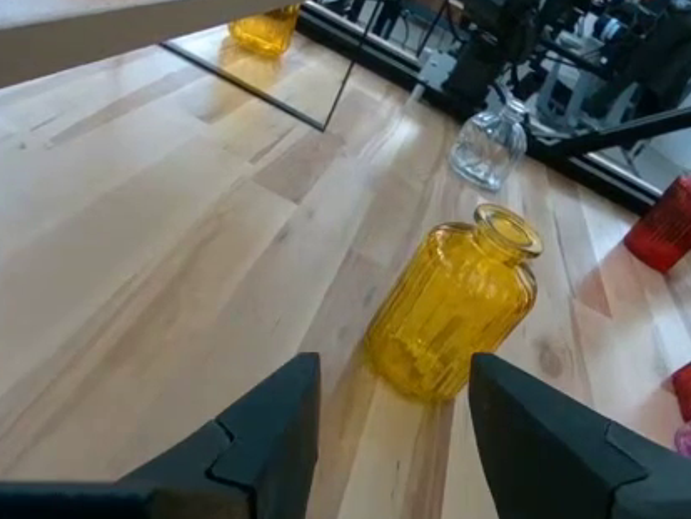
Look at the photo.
Query: Tap the red vase at (690, 209) on its right side, camera view. Does the red vase at (690, 209) end up closer or farther, relative to the amber vase at (459, 301)?
Result: closer
Query: If the amber vase at (459, 301) were pushed directly toward the centre of the photo, which way would it move in the image, left or right?
Result: left
Query: Were the two exactly the same model, which would appear bigger in this gripper's view, the red vase at (690, 209) or the amber vase at (459, 301)?
Result: the amber vase
Query: If the items were numbered upward starting from the bottom of the picture, which of the red vase at (690, 209) or the amber vase at (459, 301) gets the larger number?
Result: the red vase
Query: If the amber vase at (459, 301) were put where the red vase at (690, 209) is and the red vase at (690, 209) where the amber vase at (459, 301) is, would the red vase at (690, 209) be moving toward the camera?
Result: yes
Query: Turn the image a quarter turn counterclockwise. Which of the amber vase at (459, 301) or the red vase at (690, 209) would then be further right?
Result: the amber vase
